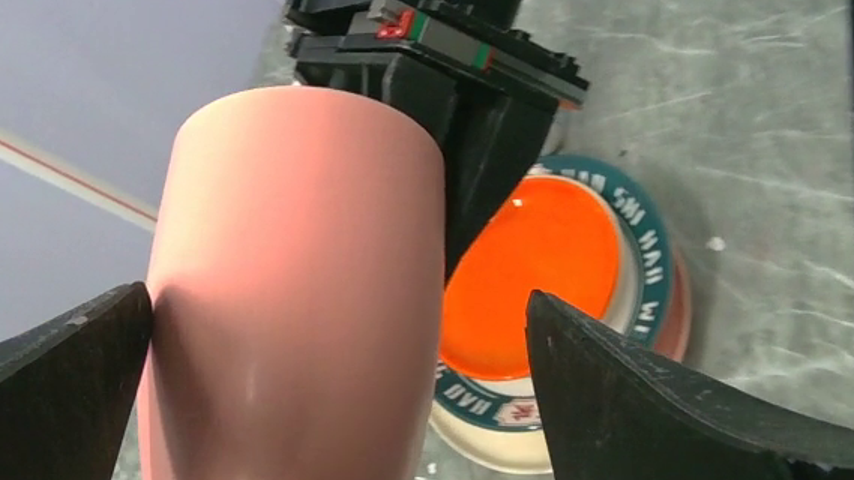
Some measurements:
How far would the fingers have to move in a straight line to touch the pink mug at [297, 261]?
-> 1.4 cm
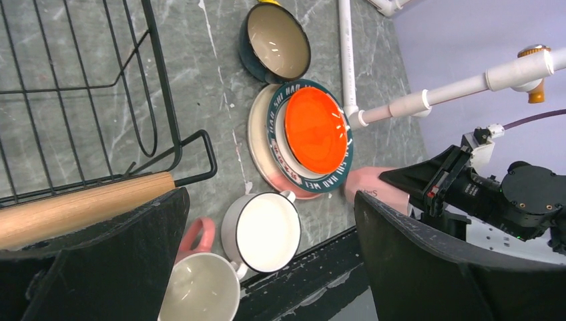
How far would the fingers have to move in a straight line to touch the dish rack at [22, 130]?
A) 118.9 cm B) 59.3 cm C) 29.6 cm
-> C
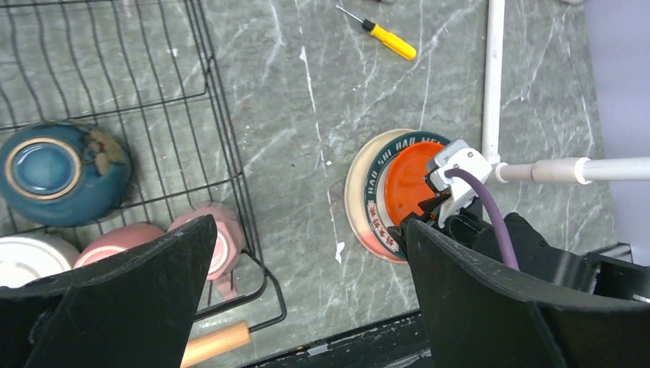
How far would the fingers have to move in a straight line to touch the bowl at [66, 162]?
A) 55.5 cm B) 16.8 cm C) 30.5 cm
-> C
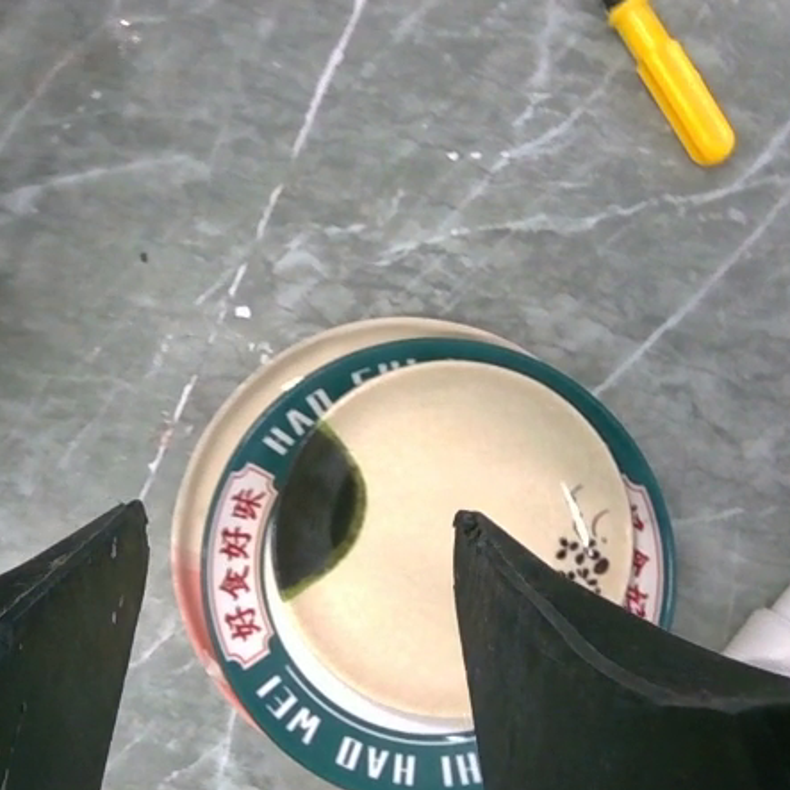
How far would the fingers have to move in a straight line to touch the plate at [391, 753]?
A) 7.9 cm B) 39.0 cm C) 22.9 cm D) 13.4 cm
-> C
